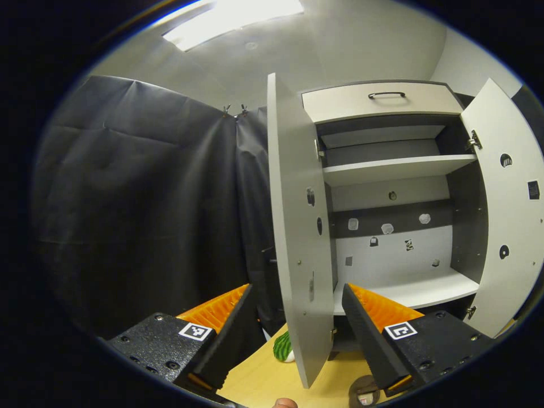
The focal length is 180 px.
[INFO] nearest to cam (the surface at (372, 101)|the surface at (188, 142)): surface at (372, 101)
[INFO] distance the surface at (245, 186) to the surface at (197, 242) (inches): 14.8
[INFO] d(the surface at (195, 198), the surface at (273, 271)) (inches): 19.3
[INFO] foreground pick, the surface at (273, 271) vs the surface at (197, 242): surface at (197, 242)
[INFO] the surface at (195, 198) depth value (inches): 26.0
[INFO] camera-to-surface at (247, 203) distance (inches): 33.4
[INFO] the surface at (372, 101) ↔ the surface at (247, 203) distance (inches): 27.2
